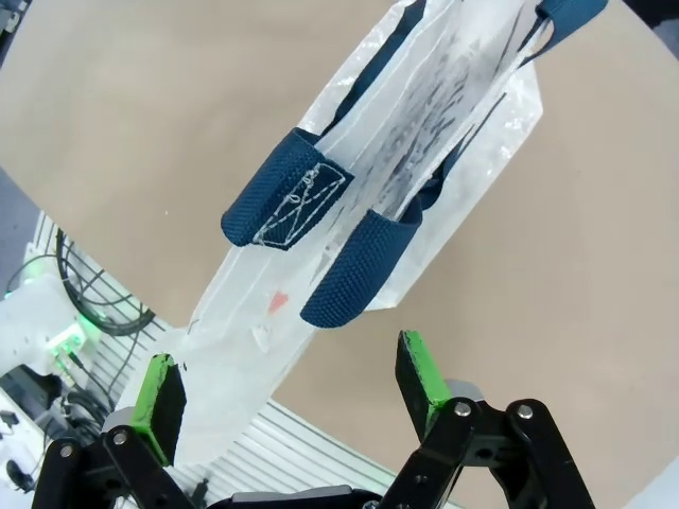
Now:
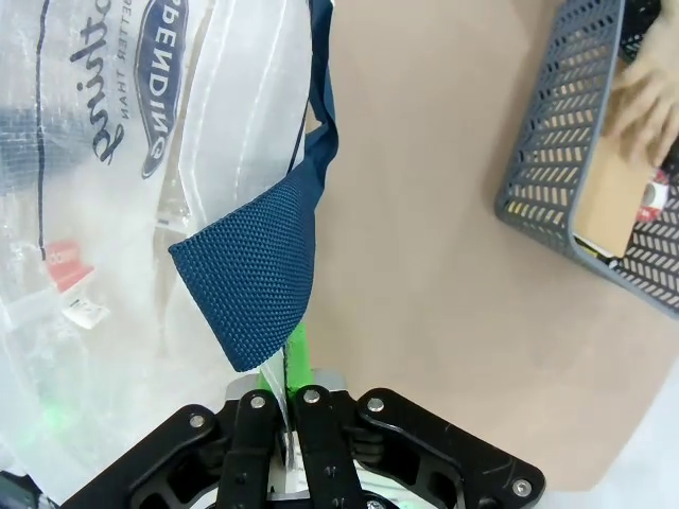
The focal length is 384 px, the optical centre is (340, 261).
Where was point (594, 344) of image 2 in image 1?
[605, 387]
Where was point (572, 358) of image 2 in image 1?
[578, 396]
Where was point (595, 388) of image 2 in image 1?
[597, 435]
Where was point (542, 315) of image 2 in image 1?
[554, 340]
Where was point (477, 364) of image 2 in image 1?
[476, 372]
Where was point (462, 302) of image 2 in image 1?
[470, 305]
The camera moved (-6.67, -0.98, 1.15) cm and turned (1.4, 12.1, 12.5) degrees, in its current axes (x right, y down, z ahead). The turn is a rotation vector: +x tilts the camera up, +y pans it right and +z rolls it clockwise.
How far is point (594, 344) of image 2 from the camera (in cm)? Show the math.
Match in image 1: (605, 387)
Lens distortion: too large to triangulate
Depth: about 41.0 cm
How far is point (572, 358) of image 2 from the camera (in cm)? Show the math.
Match in image 1: (578, 396)
Lens distortion: too large to triangulate
Depth: about 41.1 cm
